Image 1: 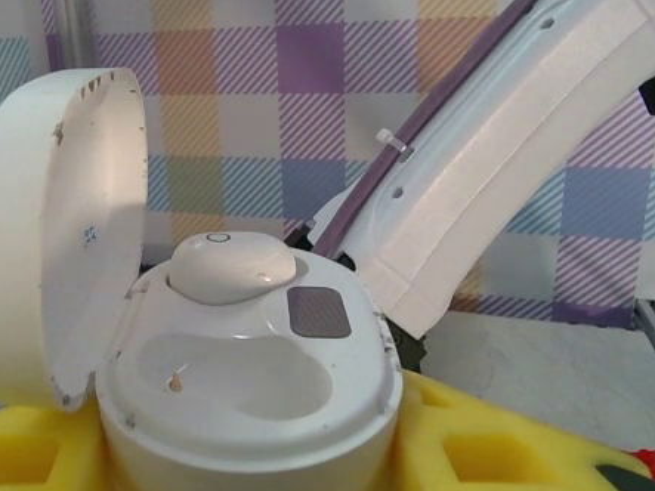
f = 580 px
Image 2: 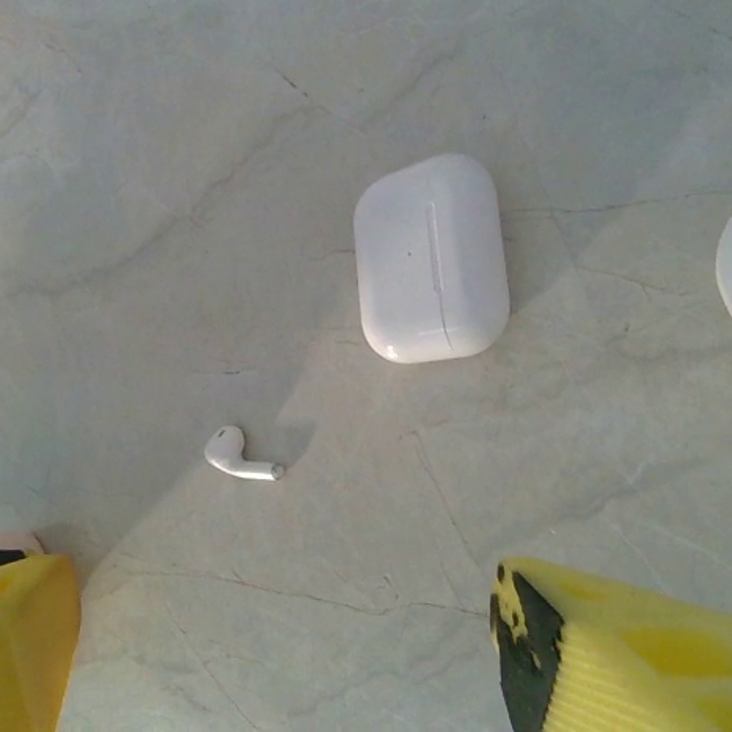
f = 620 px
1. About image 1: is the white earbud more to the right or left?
left
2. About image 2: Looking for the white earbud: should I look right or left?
left
